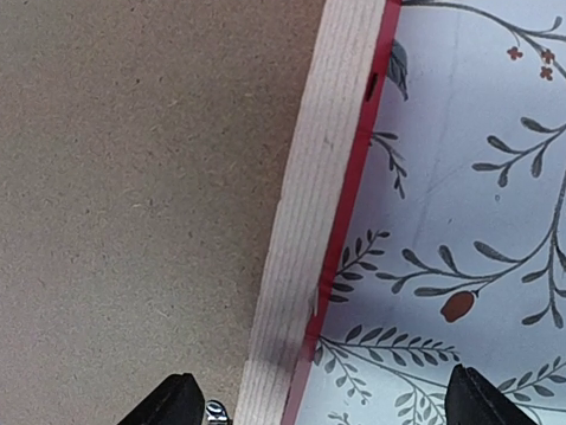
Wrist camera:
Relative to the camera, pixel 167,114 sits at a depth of 13.7 centimetres.
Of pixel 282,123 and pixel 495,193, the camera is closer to pixel 495,193.
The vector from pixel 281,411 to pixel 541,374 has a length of 8.2 centimetres.
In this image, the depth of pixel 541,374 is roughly 9.9 centimetres.
